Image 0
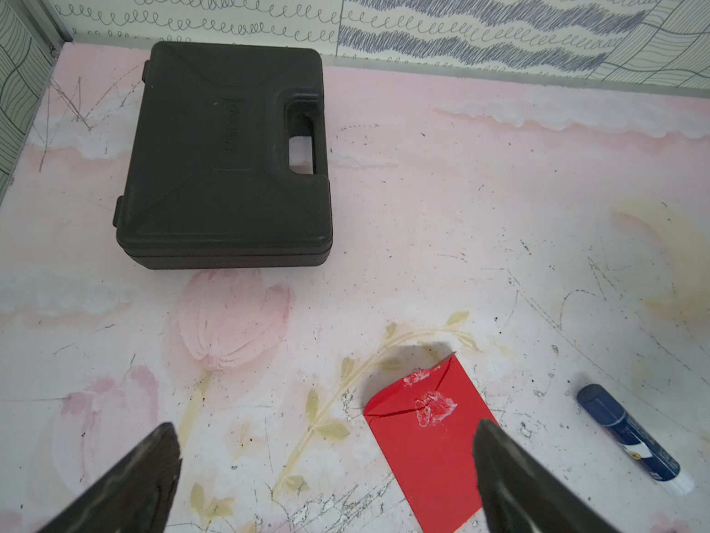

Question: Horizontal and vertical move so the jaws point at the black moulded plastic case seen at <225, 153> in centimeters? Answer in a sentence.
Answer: That's 9 cm left and 4 cm up.

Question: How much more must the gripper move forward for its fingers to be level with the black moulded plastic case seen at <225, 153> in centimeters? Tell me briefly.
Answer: About 24 cm, forward only.

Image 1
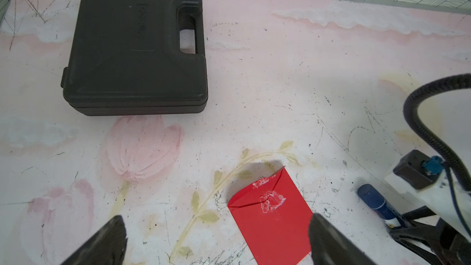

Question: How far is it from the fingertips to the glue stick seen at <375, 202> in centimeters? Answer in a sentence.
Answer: Distance is 32 cm.

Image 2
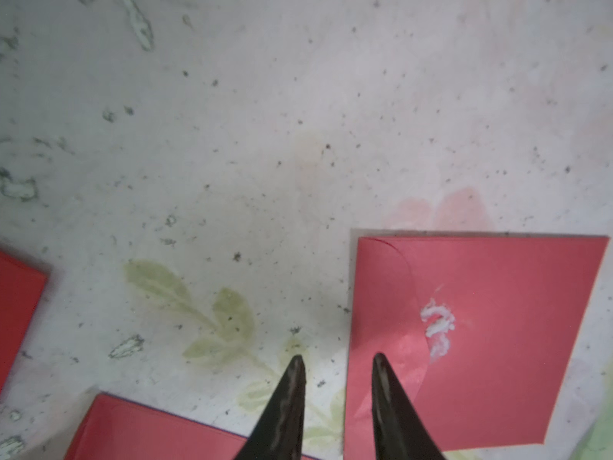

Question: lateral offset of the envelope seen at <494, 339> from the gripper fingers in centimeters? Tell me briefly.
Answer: Probably 7 cm right.

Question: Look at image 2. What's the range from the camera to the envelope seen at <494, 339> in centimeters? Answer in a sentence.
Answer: I'd say 12 cm.

